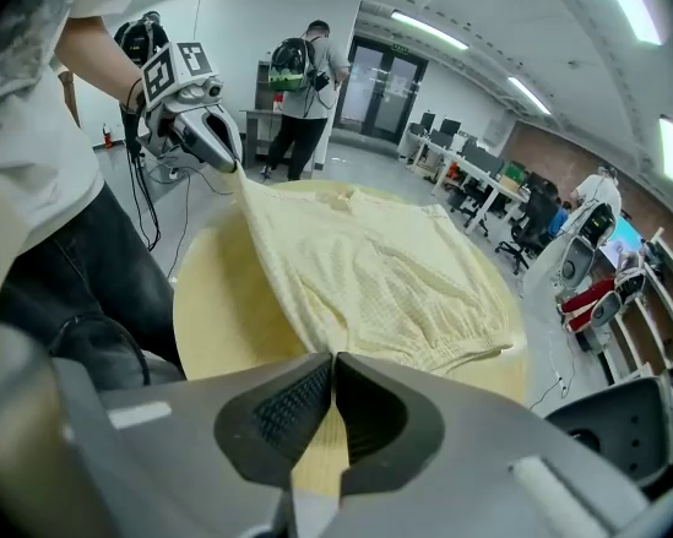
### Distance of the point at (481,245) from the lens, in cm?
~204.6 centimetres

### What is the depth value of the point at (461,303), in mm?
~258 millimetres

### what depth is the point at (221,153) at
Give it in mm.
~193 millimetres

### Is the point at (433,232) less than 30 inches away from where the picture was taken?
yes

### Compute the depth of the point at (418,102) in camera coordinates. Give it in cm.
~341.8 centimetres

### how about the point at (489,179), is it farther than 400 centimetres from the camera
no

